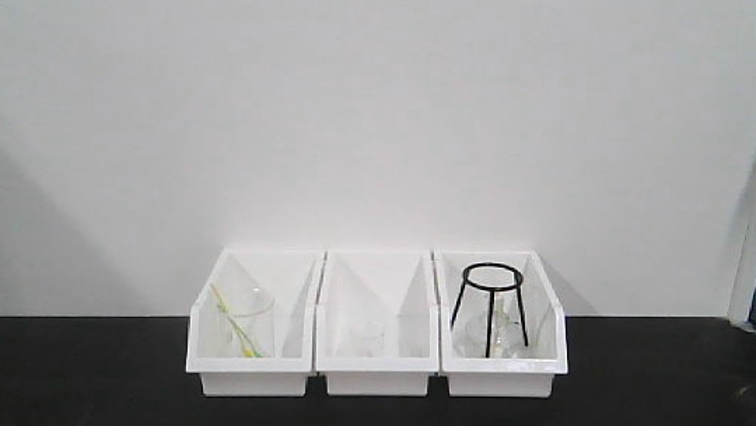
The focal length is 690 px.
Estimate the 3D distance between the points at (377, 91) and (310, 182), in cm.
16.3
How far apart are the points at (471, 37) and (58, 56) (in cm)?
56.0
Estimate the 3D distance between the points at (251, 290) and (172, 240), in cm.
13.9
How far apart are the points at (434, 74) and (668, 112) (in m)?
0.334
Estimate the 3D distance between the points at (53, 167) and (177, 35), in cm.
27.1
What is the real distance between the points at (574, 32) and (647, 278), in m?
0.392
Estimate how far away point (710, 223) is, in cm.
103.2
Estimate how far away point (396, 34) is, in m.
0.915
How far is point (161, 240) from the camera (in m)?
1.040
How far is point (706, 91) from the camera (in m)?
0.950
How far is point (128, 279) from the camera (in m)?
1.068
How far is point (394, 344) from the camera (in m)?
0.999
